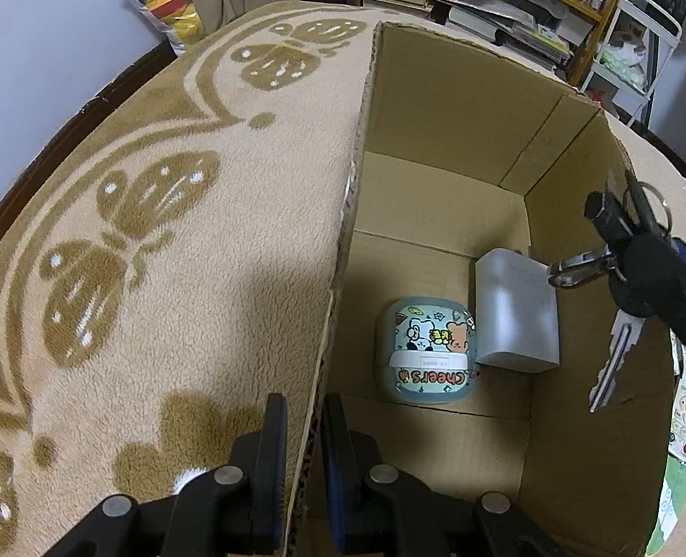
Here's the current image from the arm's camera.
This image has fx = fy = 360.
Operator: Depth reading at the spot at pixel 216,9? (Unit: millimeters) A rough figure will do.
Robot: 781 millimetres
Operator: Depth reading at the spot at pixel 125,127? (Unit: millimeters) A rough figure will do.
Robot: 291 millimetres
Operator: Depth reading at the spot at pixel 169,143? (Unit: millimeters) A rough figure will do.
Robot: 277 millimetres
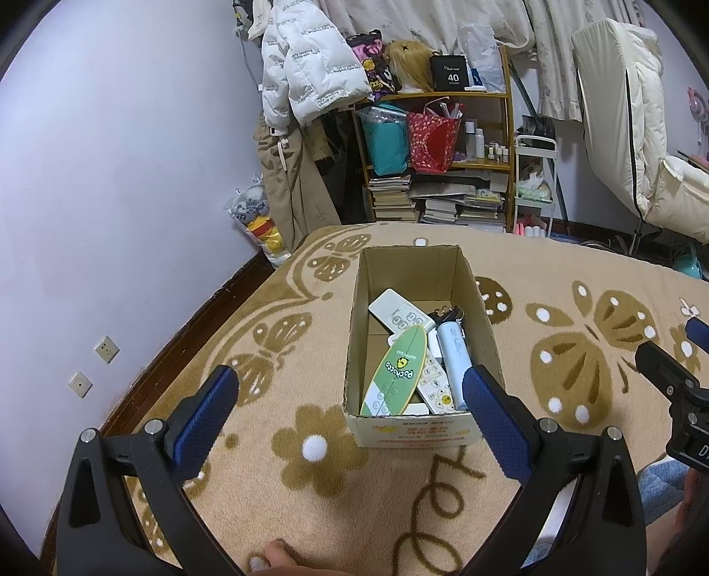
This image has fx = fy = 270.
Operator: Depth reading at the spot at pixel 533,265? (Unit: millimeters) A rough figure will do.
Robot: 459 millimetres
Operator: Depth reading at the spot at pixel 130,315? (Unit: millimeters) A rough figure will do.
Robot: 851 millimetres
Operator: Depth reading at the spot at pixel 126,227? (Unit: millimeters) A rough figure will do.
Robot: 787 millimetres
